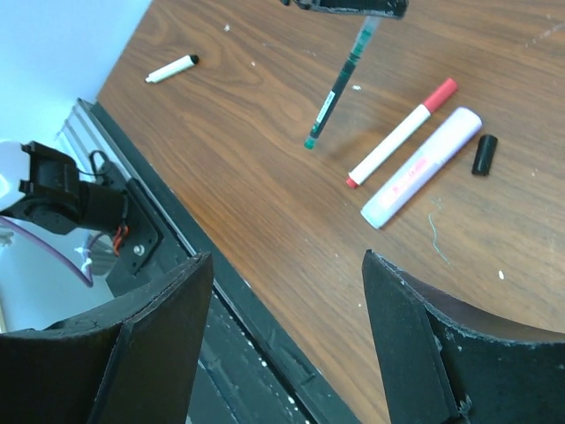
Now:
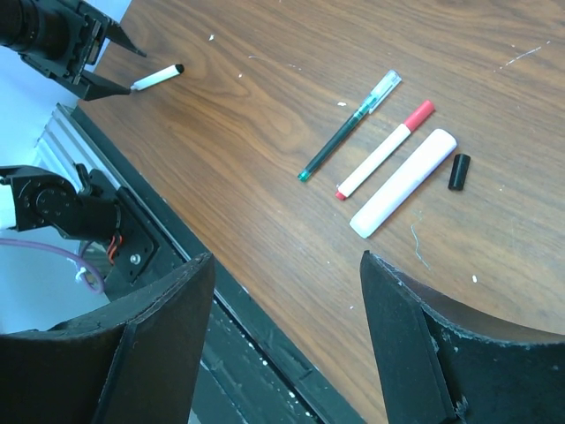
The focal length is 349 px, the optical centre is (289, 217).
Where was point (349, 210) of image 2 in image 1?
[360, 199]
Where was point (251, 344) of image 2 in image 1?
[250, 343]
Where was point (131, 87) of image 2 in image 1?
[147, 79]
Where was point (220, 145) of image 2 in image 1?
[229, 134]
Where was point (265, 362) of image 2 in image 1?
[264, 363]
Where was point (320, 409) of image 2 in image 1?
[321, 418]
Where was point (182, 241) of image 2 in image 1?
[186, 233]
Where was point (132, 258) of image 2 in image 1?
[136, 249]
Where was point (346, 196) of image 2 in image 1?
[358, 184]
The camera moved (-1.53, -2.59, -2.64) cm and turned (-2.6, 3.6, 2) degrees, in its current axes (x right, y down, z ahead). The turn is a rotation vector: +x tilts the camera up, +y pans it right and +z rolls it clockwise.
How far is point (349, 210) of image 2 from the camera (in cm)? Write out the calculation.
Same point in image 1: (360, 199)
Lens distortion: small
Corrected for the turn = (360, 199) rotated by (2.6, -3.6, -2) degrees = (337, 181)
Disparity in y = 181 − 210 = -29 px
Pixels from centre = 181 − 217 = -36 px
Depth = (focal length × move down − pixels from centre × move ahead) ÷ disparity = (349 × (-2.59) − (-36) × (-2.64)) ÷ (-29) = (-903.91 − 95.04) ÷ (-29) = -998.95 ÷ (-29) = 34.4 cm
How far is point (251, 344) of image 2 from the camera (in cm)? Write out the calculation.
Same point in image 1: (250, 343)
Lens distortion: small
Corrected for the turn = (250, 343) rotated by (2.6, -3.6, -2) degrees = (233, 328)
Disparity in x = 233 − 251 = -18 px
Pixels from centre = 233 − 289 = -56 px
Depth = (focal length × move right − pixels from centre × move ahead) ÷ disparity = (349 × (-1.53) − (-56) × (-2.64)) ÷ (-18) = (-533.97 − 147.84) ÷ (-18) = -681.81 ÷ (-18) = 37.9 cm
